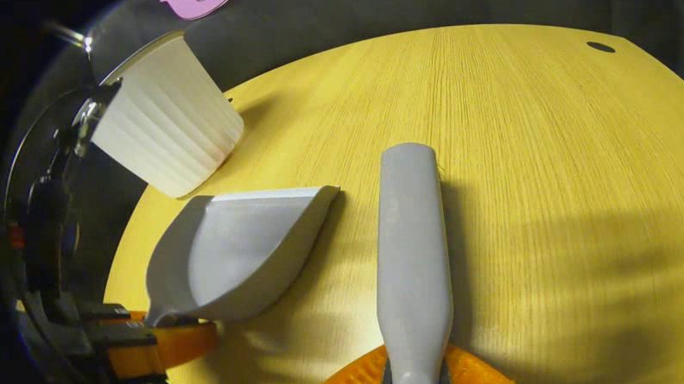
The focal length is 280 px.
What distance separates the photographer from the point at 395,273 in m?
0.11

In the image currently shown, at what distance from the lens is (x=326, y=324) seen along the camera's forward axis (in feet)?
0.50

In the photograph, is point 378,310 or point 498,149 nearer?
point 378,310

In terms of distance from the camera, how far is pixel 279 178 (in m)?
0.26

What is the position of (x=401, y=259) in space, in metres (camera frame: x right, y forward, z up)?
(0.024, 0.110, -0.030)

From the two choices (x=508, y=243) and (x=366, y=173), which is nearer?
(x=508, y=243)

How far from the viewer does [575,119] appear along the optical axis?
7.03 inches

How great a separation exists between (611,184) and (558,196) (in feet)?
0.16

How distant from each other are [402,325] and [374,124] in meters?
0.21

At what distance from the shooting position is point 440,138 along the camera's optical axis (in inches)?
8.44

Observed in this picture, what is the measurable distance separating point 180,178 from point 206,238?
108mm

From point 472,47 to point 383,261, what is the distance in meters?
0.36

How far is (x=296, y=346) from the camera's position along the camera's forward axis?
6.00 inches

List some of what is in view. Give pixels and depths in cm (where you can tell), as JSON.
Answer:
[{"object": "broom", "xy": [414, 263], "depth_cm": 10.7}, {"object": "yellow wooden table", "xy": [595, 220], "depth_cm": 12.4}, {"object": "bin", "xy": [163, 125]}, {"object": "dustpan", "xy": [232, 250], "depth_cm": 21.7}]

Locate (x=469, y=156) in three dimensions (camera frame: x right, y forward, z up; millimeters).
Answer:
(90, 192, 33)

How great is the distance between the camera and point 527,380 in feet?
0.29

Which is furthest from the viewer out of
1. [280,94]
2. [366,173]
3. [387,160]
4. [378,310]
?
[280,94]

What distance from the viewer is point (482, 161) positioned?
0.18m
